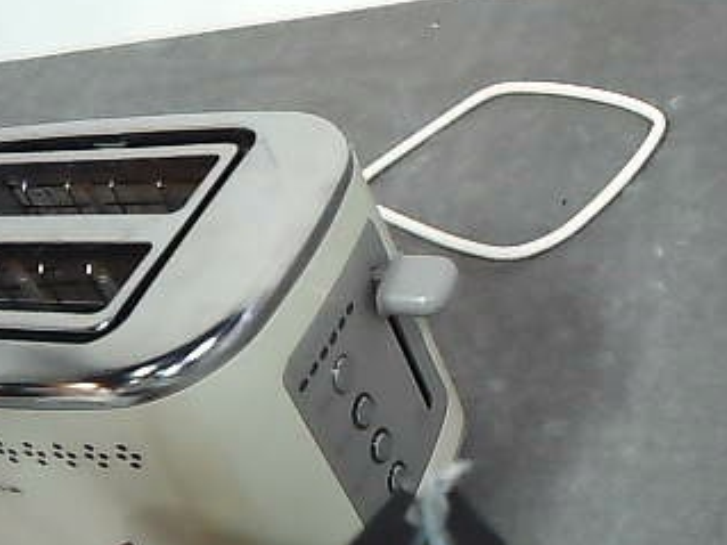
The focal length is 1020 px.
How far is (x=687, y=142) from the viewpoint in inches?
23.95

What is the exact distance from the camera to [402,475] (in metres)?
0.410

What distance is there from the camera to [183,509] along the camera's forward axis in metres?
0.361

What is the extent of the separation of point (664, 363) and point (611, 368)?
0.025 meters

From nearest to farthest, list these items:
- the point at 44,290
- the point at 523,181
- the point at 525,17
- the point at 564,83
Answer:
the point at 44,290 → the point at 523,181 → the point at 564,83 → the point at 525,17

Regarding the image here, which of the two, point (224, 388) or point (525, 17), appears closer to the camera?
point (224, 388)

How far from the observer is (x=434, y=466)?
435 millimetres

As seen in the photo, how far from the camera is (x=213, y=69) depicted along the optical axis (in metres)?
0.899

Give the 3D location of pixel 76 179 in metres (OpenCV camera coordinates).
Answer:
(-0.121, -0.039, 0.447)

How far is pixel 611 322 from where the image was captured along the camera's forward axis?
520 mm

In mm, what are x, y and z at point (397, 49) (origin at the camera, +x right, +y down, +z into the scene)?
(27, -176, 817)

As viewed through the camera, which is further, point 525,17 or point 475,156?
point 525,17

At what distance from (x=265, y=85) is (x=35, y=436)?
0.532 meters

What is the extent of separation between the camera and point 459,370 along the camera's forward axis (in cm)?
53.2

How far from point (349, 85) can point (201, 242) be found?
0.462 meters

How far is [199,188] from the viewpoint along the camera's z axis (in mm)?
387

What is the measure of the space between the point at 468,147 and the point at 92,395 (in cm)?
40.7

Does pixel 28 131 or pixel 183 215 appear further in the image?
pixel 28 131

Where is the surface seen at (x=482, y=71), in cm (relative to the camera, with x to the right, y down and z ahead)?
(8.7, -14.6, 75.0)

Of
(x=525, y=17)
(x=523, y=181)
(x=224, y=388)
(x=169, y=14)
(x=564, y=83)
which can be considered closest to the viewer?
(x=224, y=388)

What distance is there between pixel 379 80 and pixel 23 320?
0.476m

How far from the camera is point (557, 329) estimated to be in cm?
53.0

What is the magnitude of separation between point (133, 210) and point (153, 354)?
127 millimetres
